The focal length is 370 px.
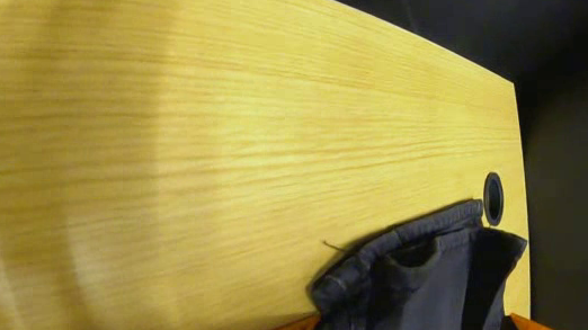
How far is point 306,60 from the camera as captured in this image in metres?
0.17

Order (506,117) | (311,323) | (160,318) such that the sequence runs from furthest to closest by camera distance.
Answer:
1. (506,117)
2. (311,323)
3. (160,318)

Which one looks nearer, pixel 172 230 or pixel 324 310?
pixel 172 230

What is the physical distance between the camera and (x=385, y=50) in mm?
212

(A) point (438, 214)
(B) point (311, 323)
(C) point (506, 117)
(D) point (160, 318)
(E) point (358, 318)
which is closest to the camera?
(D) point (160, 318)

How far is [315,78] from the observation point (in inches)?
6.73

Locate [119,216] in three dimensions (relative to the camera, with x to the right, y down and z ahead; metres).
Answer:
(-0.059, 0.017, 0.109)

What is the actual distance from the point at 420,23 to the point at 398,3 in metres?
0.06

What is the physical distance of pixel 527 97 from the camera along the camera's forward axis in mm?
389

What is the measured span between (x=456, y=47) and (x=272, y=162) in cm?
43.4

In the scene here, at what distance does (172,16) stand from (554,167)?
0.45 meters

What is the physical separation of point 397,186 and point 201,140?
12.3 cm

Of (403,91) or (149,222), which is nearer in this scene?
(149,222)

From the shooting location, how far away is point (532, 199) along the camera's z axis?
389 millimetres

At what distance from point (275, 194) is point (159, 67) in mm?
74

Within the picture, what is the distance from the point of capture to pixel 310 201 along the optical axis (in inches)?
6.36

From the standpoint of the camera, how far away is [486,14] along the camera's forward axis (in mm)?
414

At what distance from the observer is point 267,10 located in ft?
0.51

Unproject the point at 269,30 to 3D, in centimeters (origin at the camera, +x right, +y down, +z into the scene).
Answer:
(-1.5, -6.7, 15.4)

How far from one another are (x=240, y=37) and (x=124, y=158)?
0.238 ft

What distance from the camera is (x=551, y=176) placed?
367 mm

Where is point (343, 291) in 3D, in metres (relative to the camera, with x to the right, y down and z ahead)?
(0.019, 0.063, 0.150)

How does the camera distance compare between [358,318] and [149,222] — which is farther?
[358,318]
